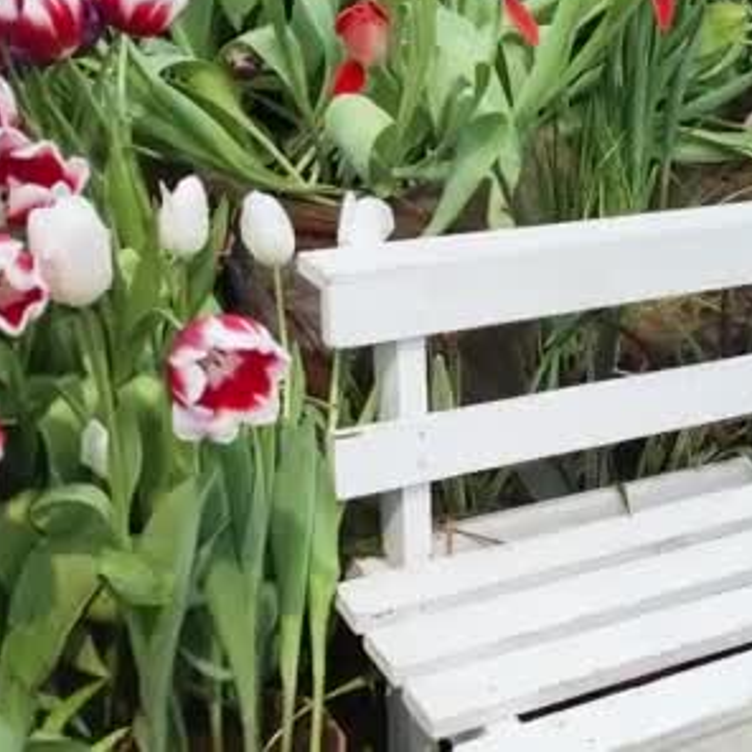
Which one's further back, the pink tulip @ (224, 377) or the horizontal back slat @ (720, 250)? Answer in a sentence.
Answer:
Of the pair the pink tulip @ (224, 377) and the horizontal back slat @ (720, 250), the one farther out is the horizontal back slat.
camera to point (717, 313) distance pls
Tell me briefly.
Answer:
The camera is separated from point (717, 313) by 348 cm.
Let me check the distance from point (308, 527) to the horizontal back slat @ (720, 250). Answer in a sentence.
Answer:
The distance of point (308, 527) from the horizontal back slat @ (720, 250) is about 66 cm.
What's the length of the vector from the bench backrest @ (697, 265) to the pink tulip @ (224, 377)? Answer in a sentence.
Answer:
Taking depth into account, the bench backrest @ (697, 265) and the pink tulip @ (224, 377) are 78 cm apart.
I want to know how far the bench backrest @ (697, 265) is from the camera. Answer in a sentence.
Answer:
The bench backrest @ (697, 265) lies at roughly 314 cm from the camera.
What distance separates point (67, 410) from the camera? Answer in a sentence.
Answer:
The estimated depth of point (67, 410) from the camera is 268 cm.
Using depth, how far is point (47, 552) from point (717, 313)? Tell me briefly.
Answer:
From point (47, 552) to point (717, 313) it is 113 cm.
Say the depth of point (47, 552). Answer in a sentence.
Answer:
Seen from the camera, point (47, 552) lies at a depth of 264 cm.
